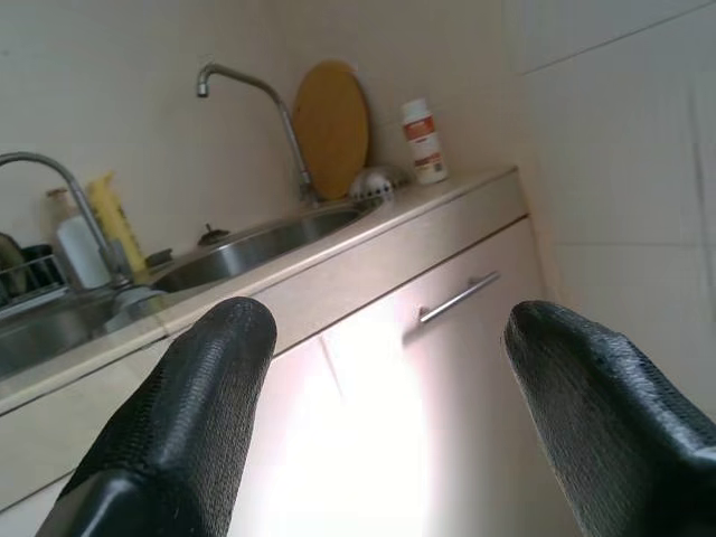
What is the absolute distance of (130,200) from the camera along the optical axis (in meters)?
0.933

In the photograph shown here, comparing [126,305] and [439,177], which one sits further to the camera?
[439,177]

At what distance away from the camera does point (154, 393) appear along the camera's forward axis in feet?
0.207

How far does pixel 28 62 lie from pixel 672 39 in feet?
3.336

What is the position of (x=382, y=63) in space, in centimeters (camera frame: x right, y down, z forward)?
(4.0, -38.1, 84.7)

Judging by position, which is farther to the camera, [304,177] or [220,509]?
[304,177]

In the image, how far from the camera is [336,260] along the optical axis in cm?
53.5

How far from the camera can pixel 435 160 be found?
2.519ft

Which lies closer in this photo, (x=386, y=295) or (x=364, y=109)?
(x=386, y=295)

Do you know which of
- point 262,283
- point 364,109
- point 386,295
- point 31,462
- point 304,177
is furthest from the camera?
point 304,177

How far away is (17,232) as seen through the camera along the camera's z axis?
0.843 meters

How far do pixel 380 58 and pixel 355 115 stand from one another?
0.415 feet

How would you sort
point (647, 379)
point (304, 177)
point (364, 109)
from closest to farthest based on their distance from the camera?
point (647, 379)
point (364, 109)
point (304, 177)

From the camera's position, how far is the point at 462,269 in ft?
2.138

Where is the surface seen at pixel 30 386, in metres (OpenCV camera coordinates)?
(-0.278, 0.101, 0.382)

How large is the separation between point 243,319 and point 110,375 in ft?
1.264

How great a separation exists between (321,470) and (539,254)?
1.561 ft

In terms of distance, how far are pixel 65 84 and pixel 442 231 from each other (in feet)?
2.542

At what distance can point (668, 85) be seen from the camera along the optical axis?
50.7 centimetres

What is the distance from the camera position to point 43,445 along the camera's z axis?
381mm

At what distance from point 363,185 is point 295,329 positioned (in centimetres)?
42.3

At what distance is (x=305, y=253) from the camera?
0.552 meters

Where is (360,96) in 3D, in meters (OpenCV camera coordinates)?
(0.000, -0.342, 0.911)
